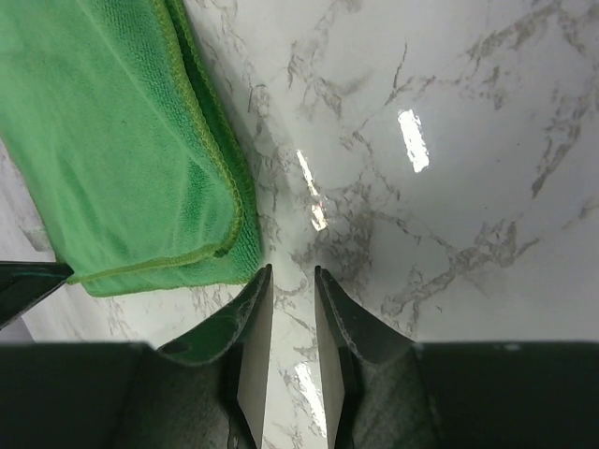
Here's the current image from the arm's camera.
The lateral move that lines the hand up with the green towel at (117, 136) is 3.8 in to the left.
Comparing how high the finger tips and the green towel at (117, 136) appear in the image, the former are lower.
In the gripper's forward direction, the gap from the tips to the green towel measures 3.4 in.
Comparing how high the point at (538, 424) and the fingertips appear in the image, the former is lower.
